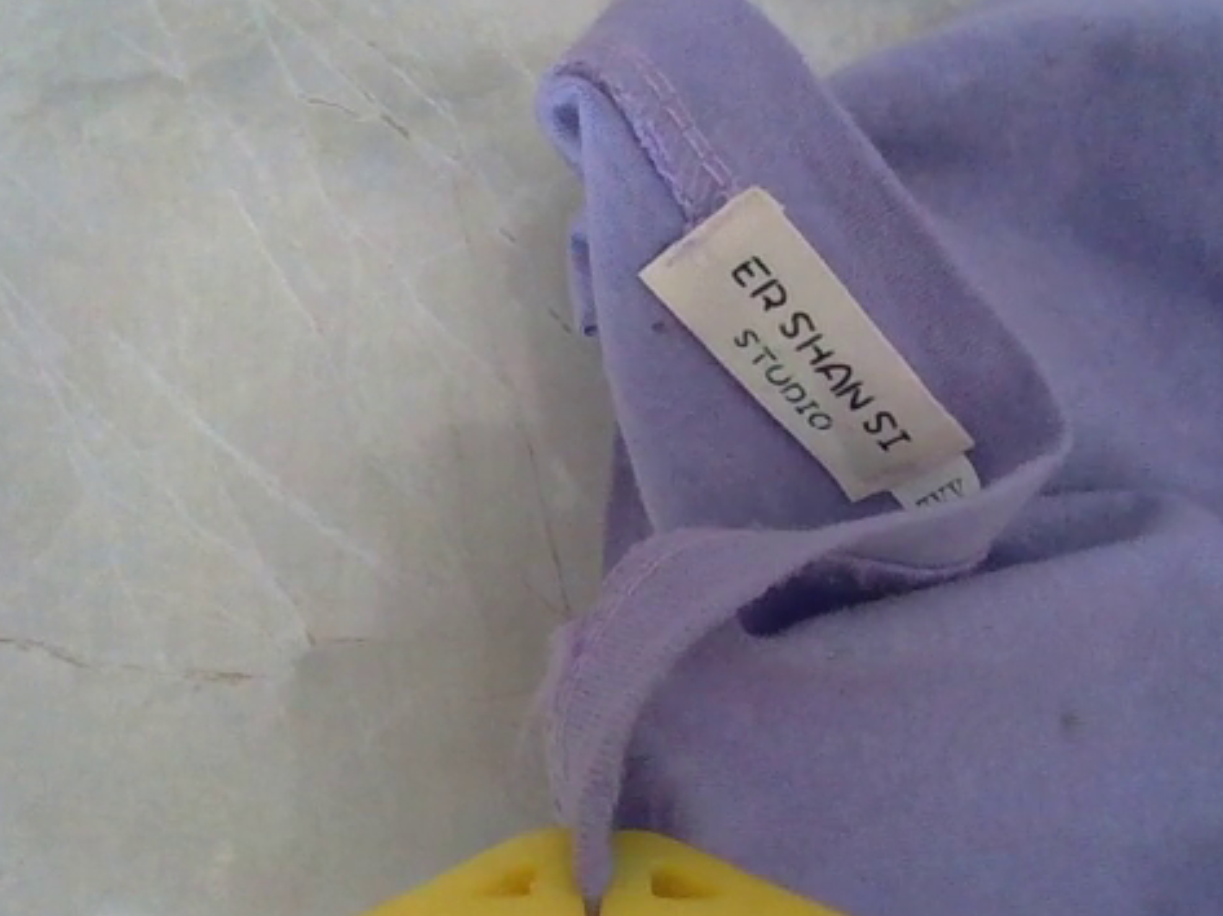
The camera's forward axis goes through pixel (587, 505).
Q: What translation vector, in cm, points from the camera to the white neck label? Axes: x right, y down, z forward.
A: (2.7, -2.0, 12.5)
